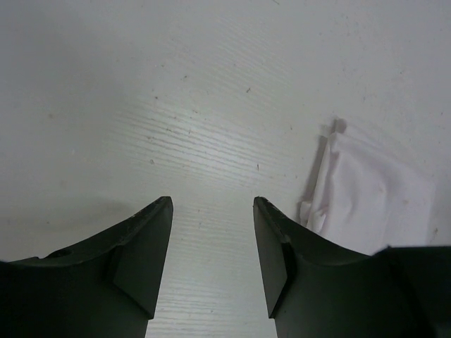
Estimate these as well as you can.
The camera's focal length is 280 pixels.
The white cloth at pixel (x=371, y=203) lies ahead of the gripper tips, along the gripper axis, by 8.4 centimeters.
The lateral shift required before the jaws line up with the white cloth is 17.3 centimeters to the right.
